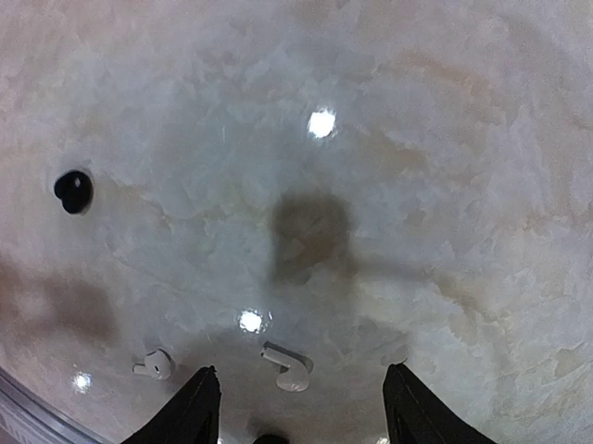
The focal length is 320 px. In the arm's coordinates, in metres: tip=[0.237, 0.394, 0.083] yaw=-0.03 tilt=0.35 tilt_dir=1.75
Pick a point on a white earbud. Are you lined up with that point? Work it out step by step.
White earbud: at (157, 363)
Going straight down, the gripper lands at: (310, 310)
Gap right in the image: about -0.089 m
Gap up in the image: about -0.034 m
Image right, in the arm's axes = (cos(yaw), sin(yaw)) = (cos(-0.03), sin(-0.03)) = (1.000, -0.030)
Image up, in the arm's axes = (-sin(yaw), cos(yaw)) = (0.030, 1.000)
Move = gap right * image right + gap up * image up = -0.089 * (1.000, -0.030) + (-0.034) * (0.030, 1.000) = (-0.090, -0.031) m
New position = tip + move = (0.237, 0.394) + (-0.090, -0.031) = (0.147, 0.363) m
Distance to move = sqrt((-0.090)^2 + (-0.031)^2) = 0.095 m
Lined up (within 0.02 m)? 0.095 >= 0.02, so no
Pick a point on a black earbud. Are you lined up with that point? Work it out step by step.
Black earbud: at (72, 189)
Going straight down, the gripper lands at: (310, 310)
Gap right in the image: about -0.132 m
Gap up in the image: about 0.069 m
Image right, in the arm's axes = (cos(yaw), sin(yaw)) = (cos(-0.03), sin(-0.03)) = (1.000, -0.030)
Image up, in the arm's axes = (-sin(yaw), cos(yaw)) = (0.030, 1.000)
Move = gap right * image right + gap up * image up = -0.132 * (1.000, -0.030) + 0.069 * (0.030, 1.000) = (-0.130, 0.073) m
New position = tip + move = (0.237, 0.394) + (-0.130, 0.073) = (0.107, 0.467) m
Distance to move = sqrt((-0.130)^2 + 0.073^2) = 0.149 m
Lined up (within 0.02 m)? 0.149 >= 0.02, so no
